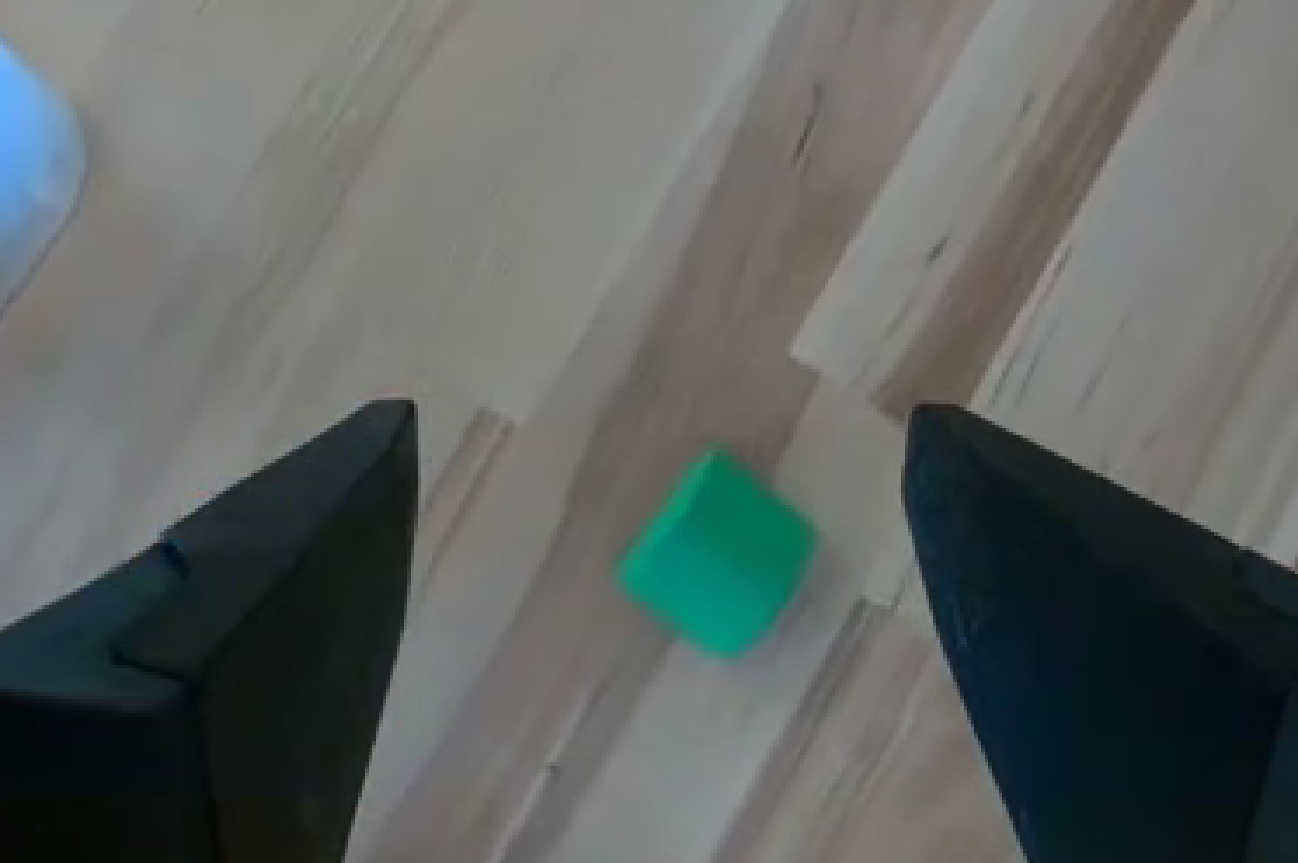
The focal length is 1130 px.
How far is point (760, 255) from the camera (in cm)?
27.4
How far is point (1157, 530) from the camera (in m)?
0.078
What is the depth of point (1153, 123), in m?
0.281
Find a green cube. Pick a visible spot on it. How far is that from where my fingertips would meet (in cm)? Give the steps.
Where the fingertips would meet: pixel (682, 462), depth ≈ 11.0 cm
Green cube: pixel (711, 558), depth ≈ 25.0 cm
Forward = object depth - fingertip depth = 25.0 - 11.0 = 14.0 cm
Right of the fingertips ≈ 1.9 cm
Down from the fingertips ≈ 4.6 cm
Straight-line distance = sqrt(forward^2 + right^2 + down^2) = sqrt(14.0^2 + 1.9^2 + 4.6^2) = 14.9 cm
